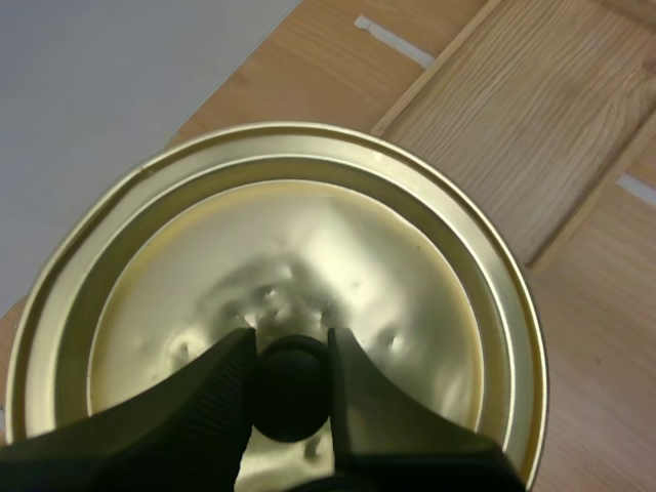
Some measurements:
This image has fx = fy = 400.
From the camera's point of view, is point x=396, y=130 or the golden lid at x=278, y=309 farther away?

point x=396, y=130

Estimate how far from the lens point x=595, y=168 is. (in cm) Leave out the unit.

28.9

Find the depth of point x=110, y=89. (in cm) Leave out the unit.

37.3

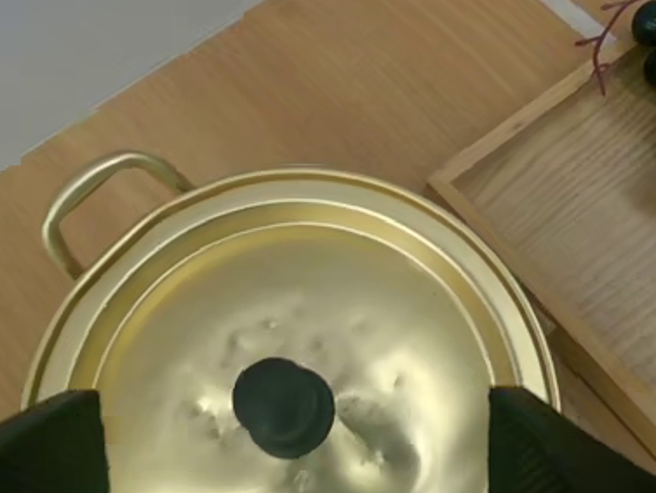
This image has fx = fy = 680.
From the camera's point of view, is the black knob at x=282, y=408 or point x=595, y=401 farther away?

point x=595, y=401

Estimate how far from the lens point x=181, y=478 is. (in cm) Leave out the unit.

20.9

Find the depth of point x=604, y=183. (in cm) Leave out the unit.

29.8

